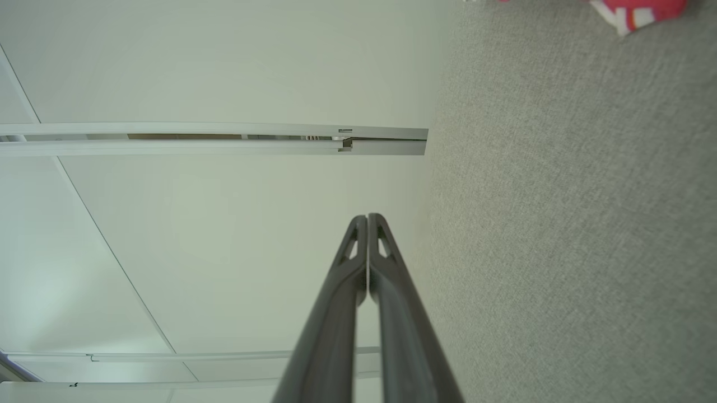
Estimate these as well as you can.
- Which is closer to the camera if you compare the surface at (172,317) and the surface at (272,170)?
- The surface at (272,170).
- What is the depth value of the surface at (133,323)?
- About 41 inches.
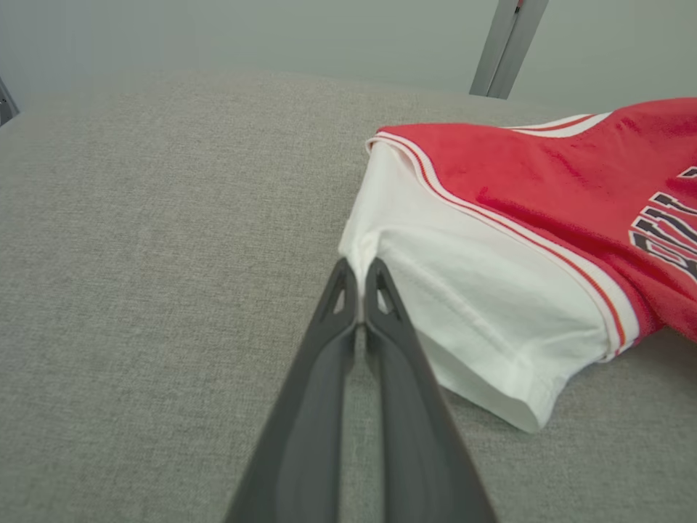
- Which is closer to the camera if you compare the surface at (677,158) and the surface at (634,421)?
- The surface at (634,421).
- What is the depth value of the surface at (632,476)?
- About 6 inches.
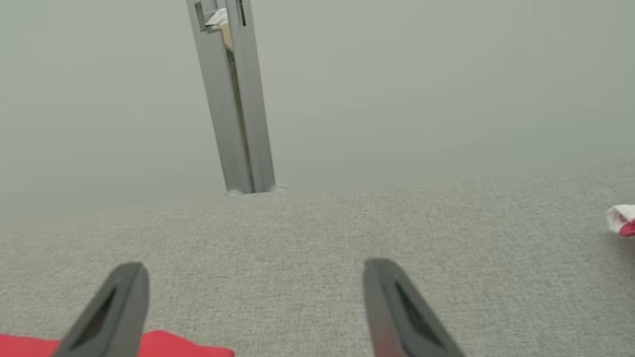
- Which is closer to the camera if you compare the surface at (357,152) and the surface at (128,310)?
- The surface at (128,310).
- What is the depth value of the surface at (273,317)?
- About 12 inches.
